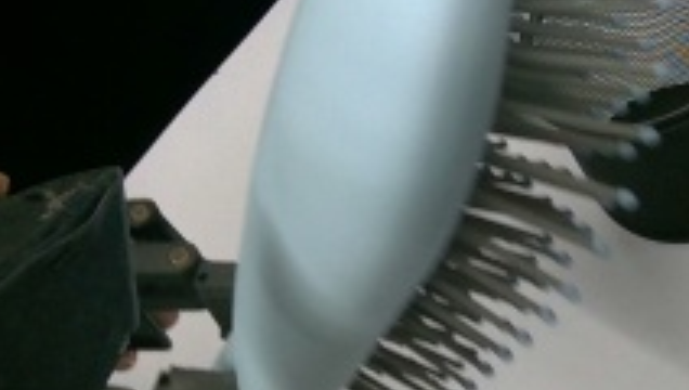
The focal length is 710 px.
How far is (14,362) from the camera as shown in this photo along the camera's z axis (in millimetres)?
67

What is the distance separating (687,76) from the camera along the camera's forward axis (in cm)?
27.8

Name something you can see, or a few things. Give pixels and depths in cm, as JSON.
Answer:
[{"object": "brush", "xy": [372, 160], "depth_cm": 9.4}]

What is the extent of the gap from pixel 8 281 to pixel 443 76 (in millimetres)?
53

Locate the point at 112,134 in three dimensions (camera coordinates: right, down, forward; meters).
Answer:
(-0.405, -0.108, 1.278)

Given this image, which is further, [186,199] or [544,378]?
[186,199]

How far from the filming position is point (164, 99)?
1317 mm

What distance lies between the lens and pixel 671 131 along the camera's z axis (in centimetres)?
22.9

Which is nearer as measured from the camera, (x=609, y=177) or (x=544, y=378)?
(x=609, y=177)

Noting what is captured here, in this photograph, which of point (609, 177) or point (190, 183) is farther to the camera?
point (190, 183)

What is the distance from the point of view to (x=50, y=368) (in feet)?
0.24

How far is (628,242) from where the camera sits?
314 millimetres

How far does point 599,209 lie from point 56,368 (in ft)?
0.97

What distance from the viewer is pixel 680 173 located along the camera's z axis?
0.836 feet

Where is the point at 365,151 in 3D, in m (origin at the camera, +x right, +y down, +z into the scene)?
(0.003, -0.006, 0.094)

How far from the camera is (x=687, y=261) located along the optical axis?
11.62 inches

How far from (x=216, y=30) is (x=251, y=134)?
0.88 metres

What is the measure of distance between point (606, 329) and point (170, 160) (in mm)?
351
